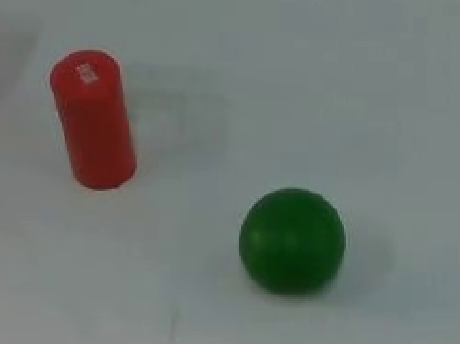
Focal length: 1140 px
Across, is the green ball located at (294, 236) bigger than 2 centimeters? Yes
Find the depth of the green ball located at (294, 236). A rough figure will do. The green ball located at (294, 236) sits 45 centimeters from the camera.
